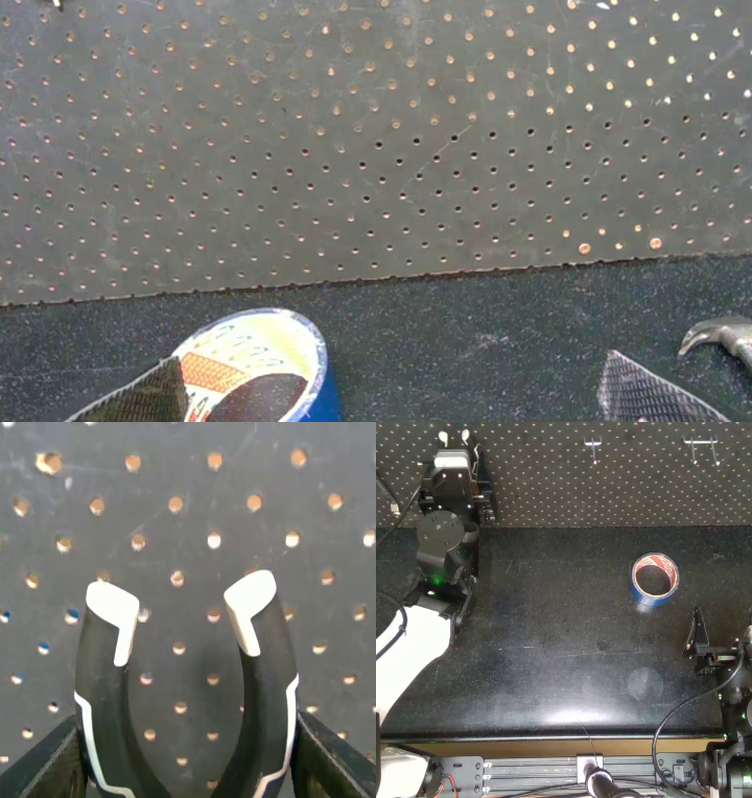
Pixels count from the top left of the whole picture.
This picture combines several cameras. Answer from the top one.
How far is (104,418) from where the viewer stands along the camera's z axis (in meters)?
0.073

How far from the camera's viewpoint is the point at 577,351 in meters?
0.277

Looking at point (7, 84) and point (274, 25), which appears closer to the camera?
point (274, 25)

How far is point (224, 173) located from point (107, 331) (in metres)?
0.147

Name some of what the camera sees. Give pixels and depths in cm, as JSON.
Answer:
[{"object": "hammer", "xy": [748, 347], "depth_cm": 24.6}, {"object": "blue tape roll", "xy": [253, 382], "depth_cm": 28.7}]

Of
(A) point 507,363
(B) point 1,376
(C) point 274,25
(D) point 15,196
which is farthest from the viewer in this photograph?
(D) point 15,196

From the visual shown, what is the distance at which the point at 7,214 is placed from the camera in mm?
362

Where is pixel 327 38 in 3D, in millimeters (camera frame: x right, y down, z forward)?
(-30, -109, 299)

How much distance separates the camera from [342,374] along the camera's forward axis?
0.941 feet

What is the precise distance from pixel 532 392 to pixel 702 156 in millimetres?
197

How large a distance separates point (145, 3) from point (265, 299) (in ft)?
0.704

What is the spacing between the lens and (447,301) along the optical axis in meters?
0.329

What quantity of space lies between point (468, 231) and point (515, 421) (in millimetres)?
135

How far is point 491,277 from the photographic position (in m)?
0.345

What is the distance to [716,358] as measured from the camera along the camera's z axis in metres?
0.260

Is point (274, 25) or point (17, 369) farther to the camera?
point (17, 369)

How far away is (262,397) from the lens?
27.8 centimetres

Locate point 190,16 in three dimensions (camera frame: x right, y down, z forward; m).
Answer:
(-0.117, -0.123, 0.301)
